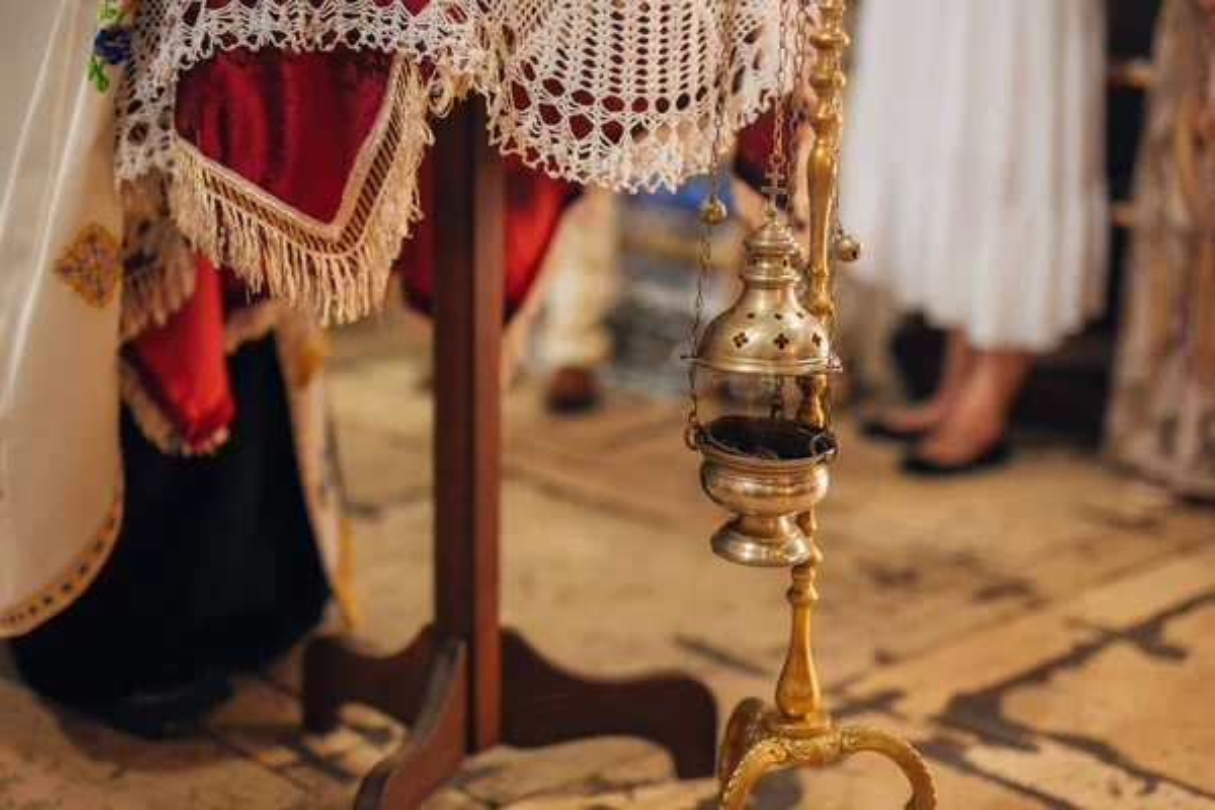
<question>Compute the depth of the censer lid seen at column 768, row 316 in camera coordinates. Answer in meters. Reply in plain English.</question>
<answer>Measured from the camera, the censer lid seen at column 768, row 316 is 1.56 m away.</answer>
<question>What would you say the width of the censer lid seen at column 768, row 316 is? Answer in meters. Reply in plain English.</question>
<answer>A gripper closing on the censer lid seen at column 768, row 316 needs an opening of about 0.11 m.</answer>
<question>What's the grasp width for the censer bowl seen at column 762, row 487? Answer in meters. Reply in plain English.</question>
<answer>Measured across, the censer bowl seen at column 762, row 487 comes to 0.11 m.</answer>
